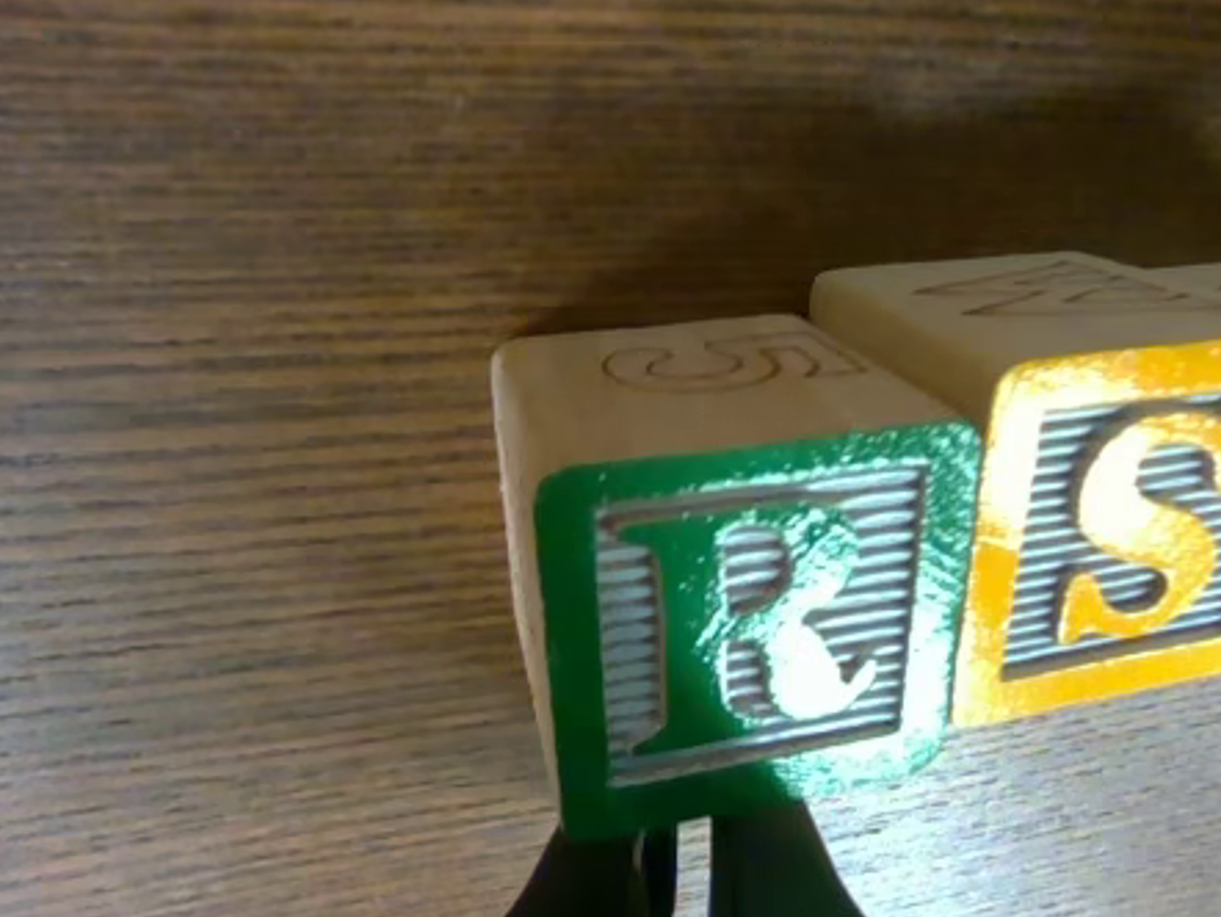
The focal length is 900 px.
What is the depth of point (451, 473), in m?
0.084
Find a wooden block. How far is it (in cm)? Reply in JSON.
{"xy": [744, 479], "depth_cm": 5.7}
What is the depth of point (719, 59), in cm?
7.7
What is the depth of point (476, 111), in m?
0.073
